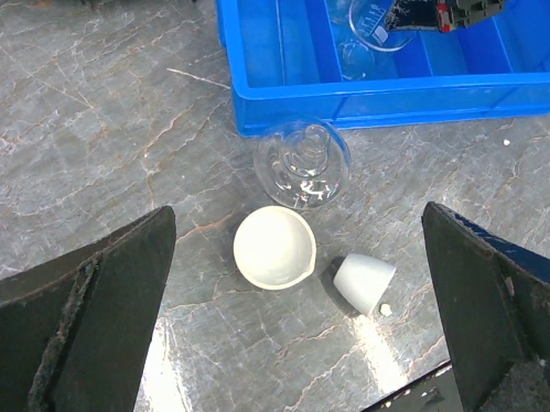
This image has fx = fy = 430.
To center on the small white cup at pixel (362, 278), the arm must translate right.
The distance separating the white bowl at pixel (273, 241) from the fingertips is 21 centimetres.
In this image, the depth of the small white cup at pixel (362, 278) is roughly 33 centimetres.
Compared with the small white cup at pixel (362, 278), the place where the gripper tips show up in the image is higher.
